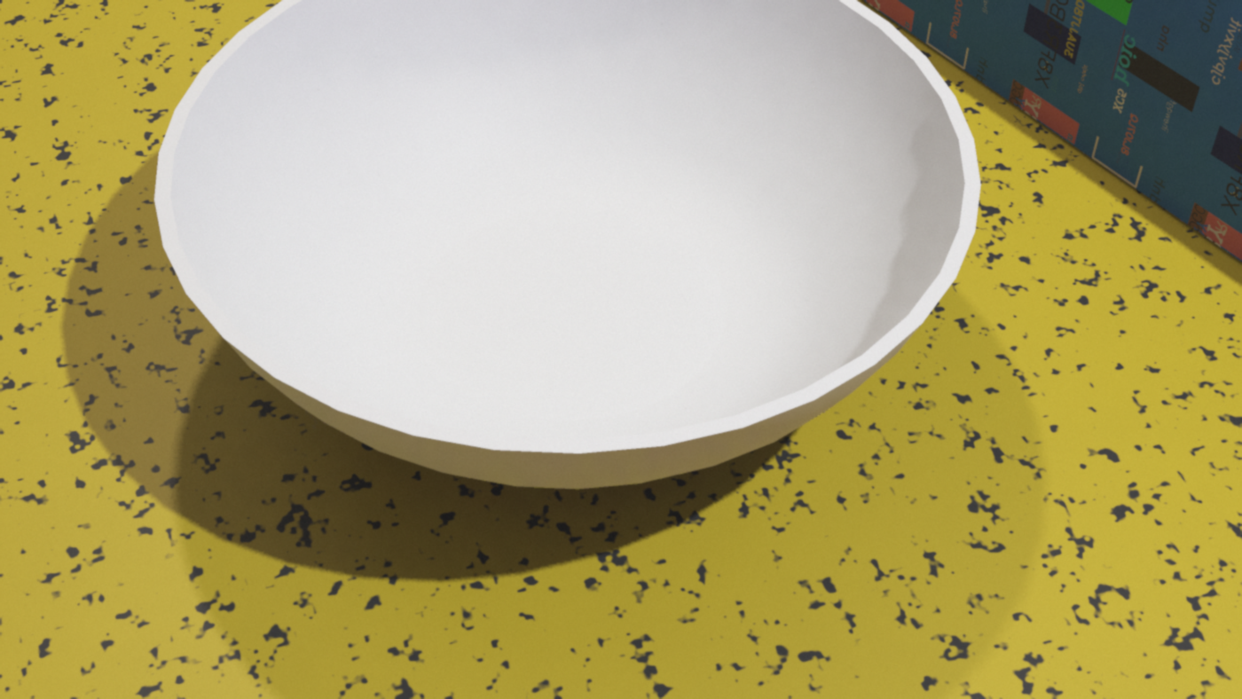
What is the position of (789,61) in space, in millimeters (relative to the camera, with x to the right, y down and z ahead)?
(38, -65, 390)

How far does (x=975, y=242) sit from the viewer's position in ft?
1.299

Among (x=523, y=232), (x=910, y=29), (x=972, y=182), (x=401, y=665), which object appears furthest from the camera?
(x=910, y=29)

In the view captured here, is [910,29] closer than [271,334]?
No

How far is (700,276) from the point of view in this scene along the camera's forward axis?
0.381 metres

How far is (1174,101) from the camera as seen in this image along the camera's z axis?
38.7 cm

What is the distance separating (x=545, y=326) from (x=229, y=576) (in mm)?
86

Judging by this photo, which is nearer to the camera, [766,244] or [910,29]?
[766,244]

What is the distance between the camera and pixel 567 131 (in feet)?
1.329

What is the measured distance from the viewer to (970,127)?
1.397ft

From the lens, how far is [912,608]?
323 millimetres

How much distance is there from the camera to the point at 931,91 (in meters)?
0.357

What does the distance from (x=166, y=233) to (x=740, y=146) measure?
0.136 m

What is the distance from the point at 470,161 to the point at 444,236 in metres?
0.022

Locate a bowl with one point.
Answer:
(567, 222)

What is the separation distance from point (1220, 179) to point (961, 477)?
0.328ft

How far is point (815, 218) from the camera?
379 mm

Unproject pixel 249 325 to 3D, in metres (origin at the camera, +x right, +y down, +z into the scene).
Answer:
(-0.071, -0.005, 0.331)
